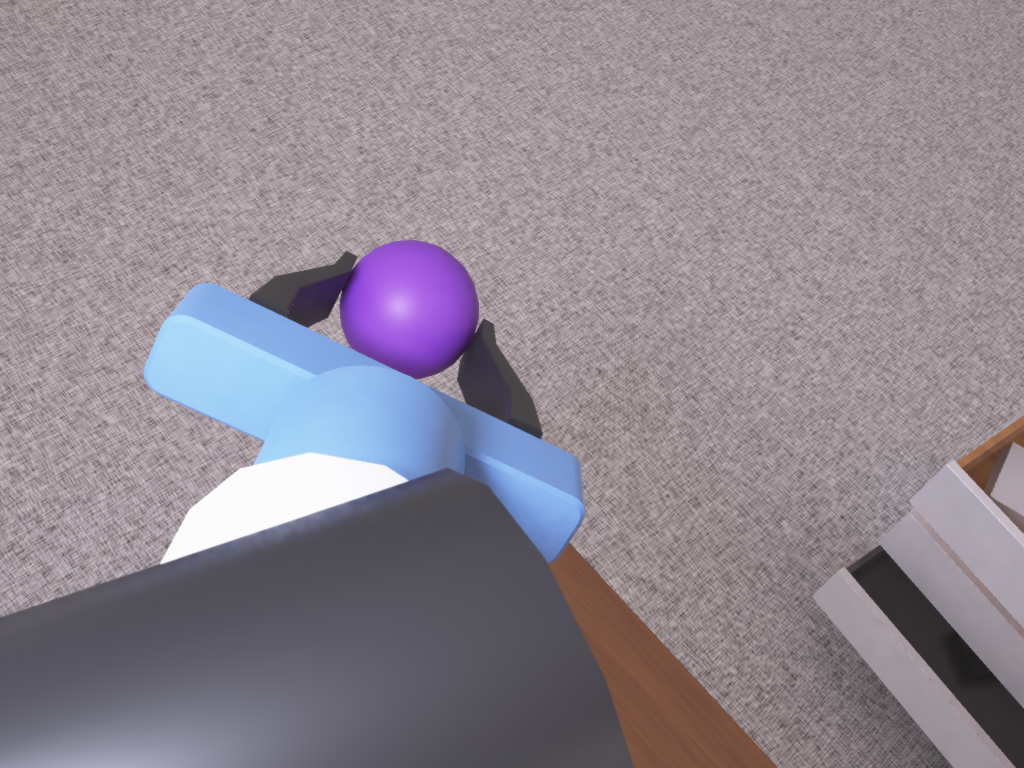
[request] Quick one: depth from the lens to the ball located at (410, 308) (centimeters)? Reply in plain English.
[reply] The depth of the ball located at (410, 308) is 41.3 cm.
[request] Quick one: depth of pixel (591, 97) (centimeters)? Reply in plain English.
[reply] The depth of pixel (591, 97) is 204.5 cm.
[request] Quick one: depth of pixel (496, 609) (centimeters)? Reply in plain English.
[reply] The depth of pixel (496, 609) is 18.2 cm.
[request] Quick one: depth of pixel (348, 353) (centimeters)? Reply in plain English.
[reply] The depth of pixel (348, 353) is 34.8 cm.
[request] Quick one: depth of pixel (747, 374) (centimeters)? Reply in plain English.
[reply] The depth of pixel (747, 374) is 174.4 cm.
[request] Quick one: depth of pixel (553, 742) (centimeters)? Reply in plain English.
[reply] The depth of pixel (553, 742) is 17.4 cm.
